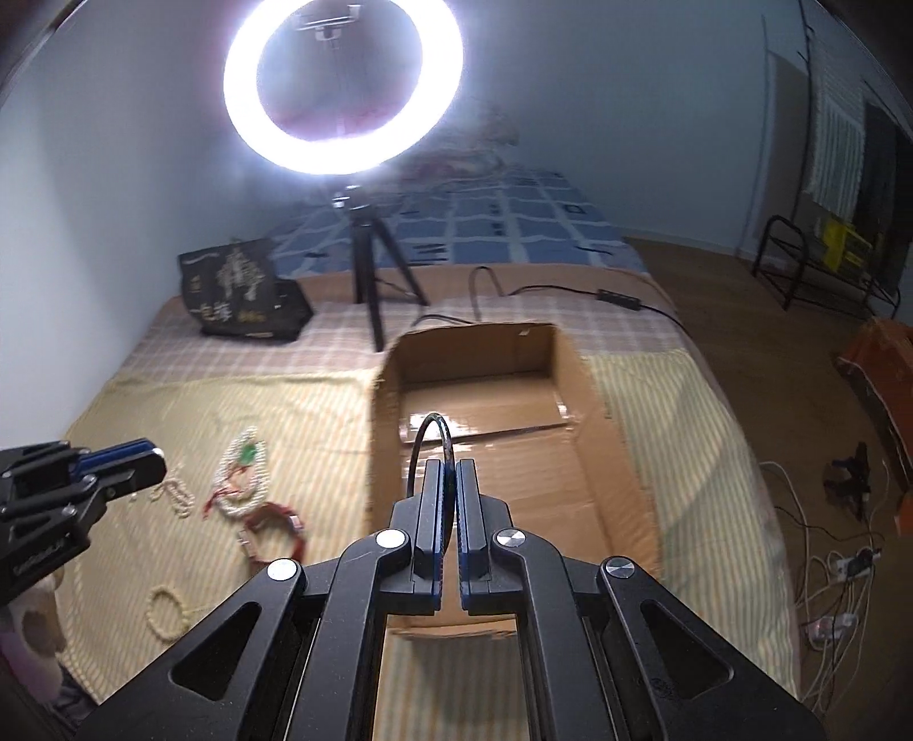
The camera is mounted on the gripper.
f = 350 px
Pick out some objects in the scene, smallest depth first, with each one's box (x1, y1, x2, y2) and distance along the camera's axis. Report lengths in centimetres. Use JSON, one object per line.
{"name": "red bracelet", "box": [238, 502, 306, 576], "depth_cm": 25.5}
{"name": "white pearl necklace", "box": [212, 426, 269, 519], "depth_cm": 27.0}
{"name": "cardboard box", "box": [369, 323, 659, 636], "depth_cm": 33.7}
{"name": "black tripod", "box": [337, 186, 429, 352], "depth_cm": 37.9}
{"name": "black paper bag", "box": [179, 239, 313, 340], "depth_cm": 42.1}

